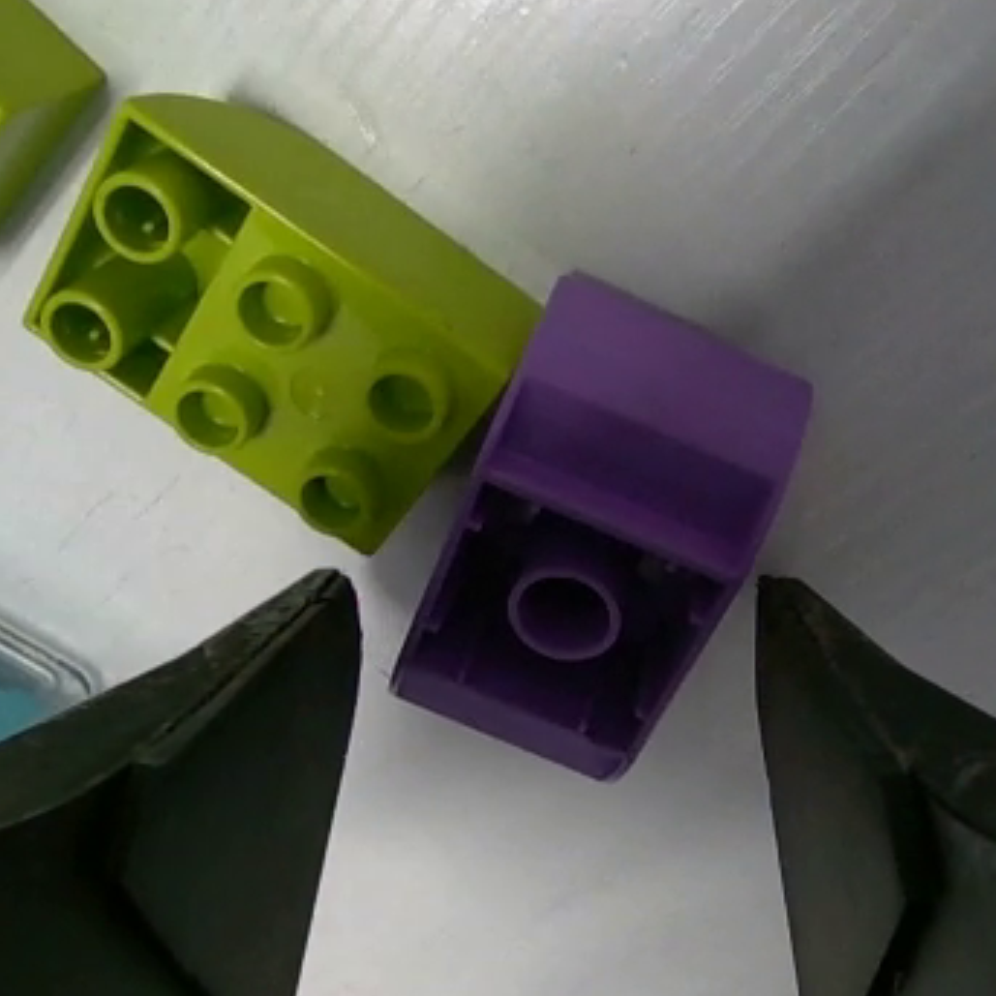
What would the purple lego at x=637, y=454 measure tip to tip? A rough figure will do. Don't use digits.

Six centimetres

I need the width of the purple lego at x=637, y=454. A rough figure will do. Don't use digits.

Three centimetres

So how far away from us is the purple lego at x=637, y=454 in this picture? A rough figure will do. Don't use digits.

Twelve centimetres

